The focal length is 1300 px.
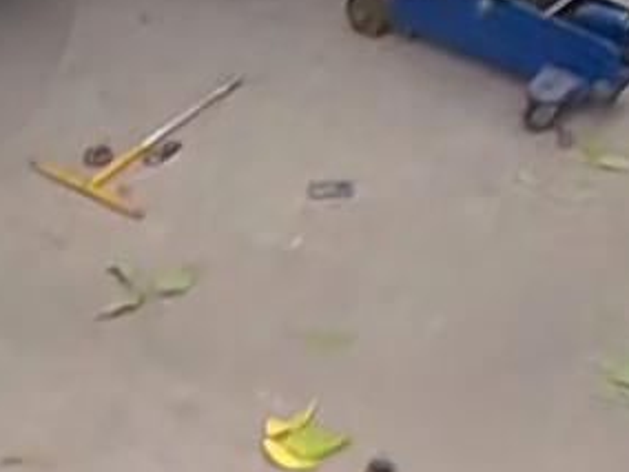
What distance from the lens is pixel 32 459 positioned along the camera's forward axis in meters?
1.17

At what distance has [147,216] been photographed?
1424 millimetres

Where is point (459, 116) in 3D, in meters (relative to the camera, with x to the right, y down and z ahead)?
(0.169, -0.139, 1.518)

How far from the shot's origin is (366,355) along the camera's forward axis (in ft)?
4.13

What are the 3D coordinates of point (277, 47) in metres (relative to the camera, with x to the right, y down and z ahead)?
(-0.045, -0.232, 1.617)

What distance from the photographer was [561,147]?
1498 mm

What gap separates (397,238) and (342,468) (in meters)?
0.34

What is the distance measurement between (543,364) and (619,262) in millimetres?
208

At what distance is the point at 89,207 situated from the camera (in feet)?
4.71

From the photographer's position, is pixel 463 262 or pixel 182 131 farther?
pixel 182 131

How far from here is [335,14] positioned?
1.64 meters

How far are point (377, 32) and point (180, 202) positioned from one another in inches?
14.18

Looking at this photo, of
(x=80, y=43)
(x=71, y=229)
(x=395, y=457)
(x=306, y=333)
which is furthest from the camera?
(x=80, y=43)

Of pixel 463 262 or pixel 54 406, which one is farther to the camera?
pixel 463 262

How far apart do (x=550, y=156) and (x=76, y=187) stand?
541mm

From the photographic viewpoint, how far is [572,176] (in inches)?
58.06

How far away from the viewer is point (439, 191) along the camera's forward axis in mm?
1468

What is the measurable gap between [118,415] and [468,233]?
0.46m

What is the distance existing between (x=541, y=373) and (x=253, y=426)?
27.8 cm

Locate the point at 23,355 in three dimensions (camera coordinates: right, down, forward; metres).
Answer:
(-0.290, 0.119, 1.284)

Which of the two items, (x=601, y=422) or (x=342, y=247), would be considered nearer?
(x=601, y=422)

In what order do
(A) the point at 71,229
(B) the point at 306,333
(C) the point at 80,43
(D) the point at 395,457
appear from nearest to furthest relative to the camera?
1. (D) the point at 395,457
2. (B) the point at 306,333
3. (A) the point at 71,229
4. (C) the point at 80,43

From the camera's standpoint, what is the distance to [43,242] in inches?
55.67
